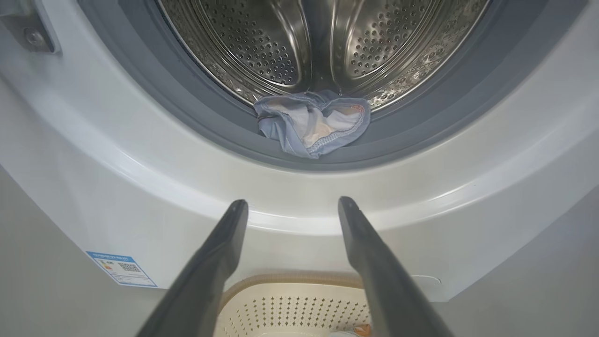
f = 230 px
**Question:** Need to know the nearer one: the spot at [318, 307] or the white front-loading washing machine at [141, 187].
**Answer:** white front-loading washing machine at [141, 187]

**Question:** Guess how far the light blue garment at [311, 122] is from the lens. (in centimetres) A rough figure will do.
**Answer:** 22

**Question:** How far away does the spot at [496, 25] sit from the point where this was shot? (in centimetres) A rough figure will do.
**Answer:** 16

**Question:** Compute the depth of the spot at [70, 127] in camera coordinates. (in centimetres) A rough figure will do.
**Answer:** 18

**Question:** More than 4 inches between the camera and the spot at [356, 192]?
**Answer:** yes

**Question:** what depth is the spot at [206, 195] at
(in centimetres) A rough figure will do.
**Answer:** 24

